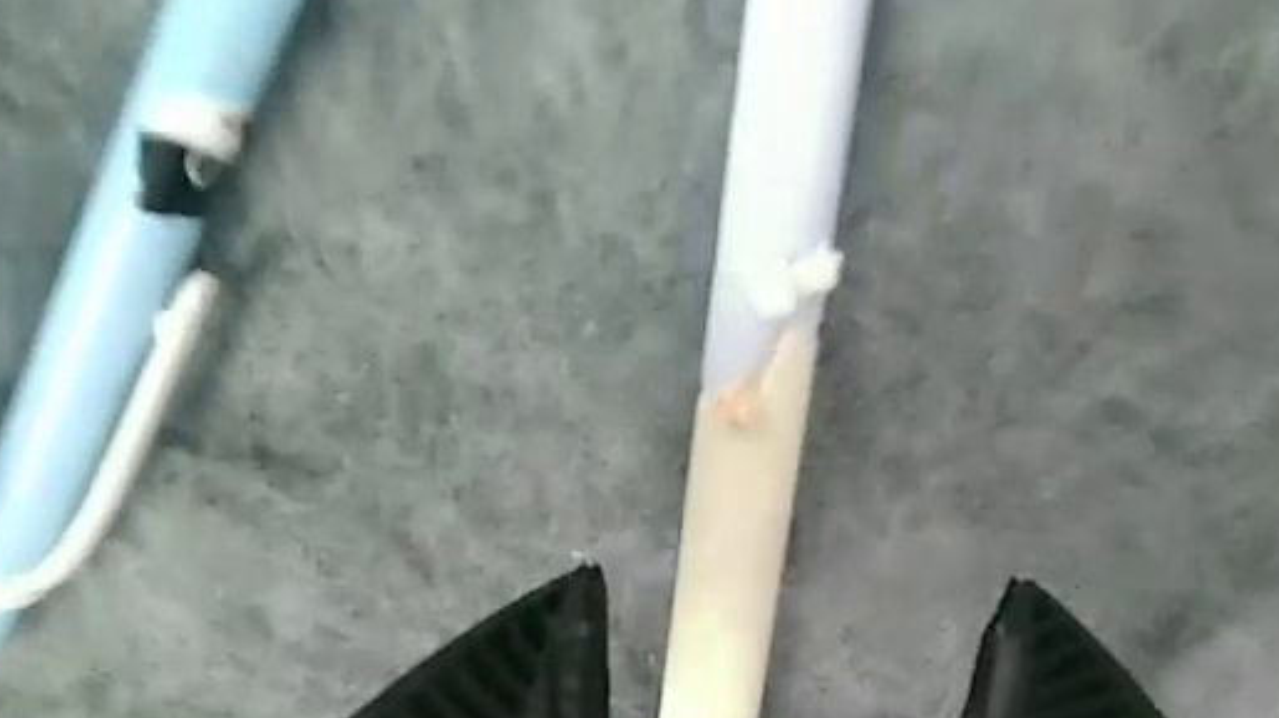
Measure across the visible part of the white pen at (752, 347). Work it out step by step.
Actual span ≈ 1.2 cm
Edges: (706, 342), (815, 355)
Span in the image = √((815 - 706)² + (355 - 342)²) = 110 px
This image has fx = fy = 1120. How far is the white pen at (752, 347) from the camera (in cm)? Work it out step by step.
Depth = focal length × actual span / span in the image = 1120 × 1.2 / 110 = 12.2 cm
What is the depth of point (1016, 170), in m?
0.123
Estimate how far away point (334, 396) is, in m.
0.130
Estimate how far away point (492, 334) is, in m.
0.128
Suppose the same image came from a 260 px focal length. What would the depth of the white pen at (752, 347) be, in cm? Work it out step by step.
Depth = focal length × actual span / span in the image = 260 × 1.2 / 110 = 2.8 cm
